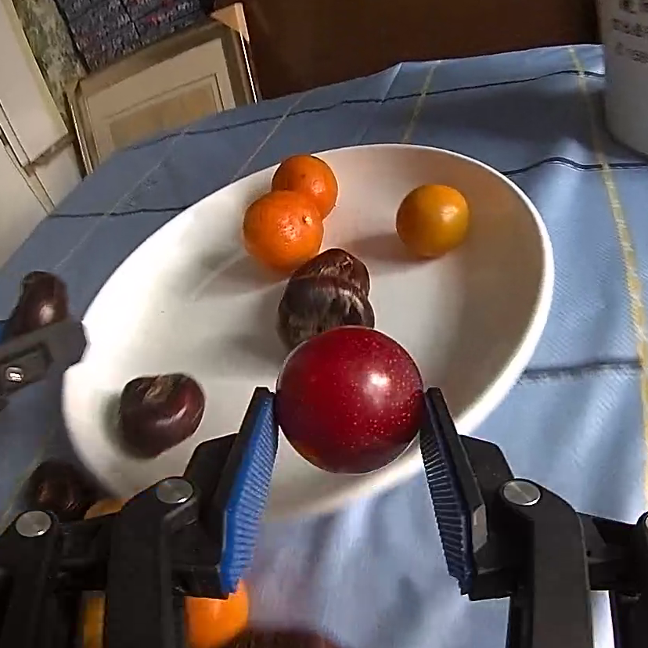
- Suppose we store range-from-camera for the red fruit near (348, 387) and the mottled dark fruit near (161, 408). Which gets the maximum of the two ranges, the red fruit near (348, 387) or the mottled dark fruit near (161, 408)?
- The mottled dark fruit
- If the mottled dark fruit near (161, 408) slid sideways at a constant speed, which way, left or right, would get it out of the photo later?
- Right
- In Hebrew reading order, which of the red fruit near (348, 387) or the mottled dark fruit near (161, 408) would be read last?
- The mottled dark fruit
